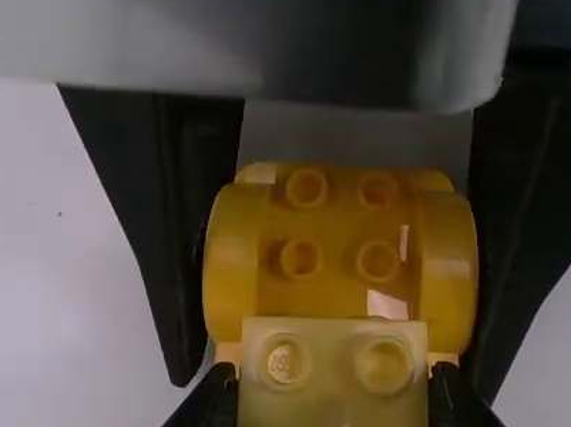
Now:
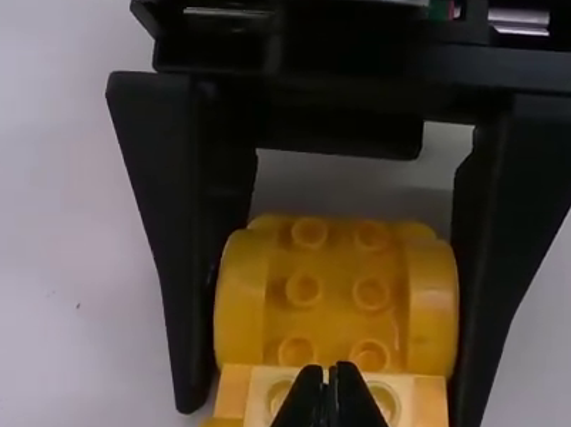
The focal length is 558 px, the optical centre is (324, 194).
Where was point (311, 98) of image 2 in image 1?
moved
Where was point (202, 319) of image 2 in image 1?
moved
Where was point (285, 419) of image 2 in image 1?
on the gripper
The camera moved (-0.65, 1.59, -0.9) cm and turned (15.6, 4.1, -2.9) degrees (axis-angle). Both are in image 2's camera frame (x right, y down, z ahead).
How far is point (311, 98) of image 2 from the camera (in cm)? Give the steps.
In image 1: it moved, so can't triangulate
Depth ~ 11.4 cm
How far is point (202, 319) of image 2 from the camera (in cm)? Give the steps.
In image 1: it moved, so can't triangulate
Depth ~ 12.5 cm
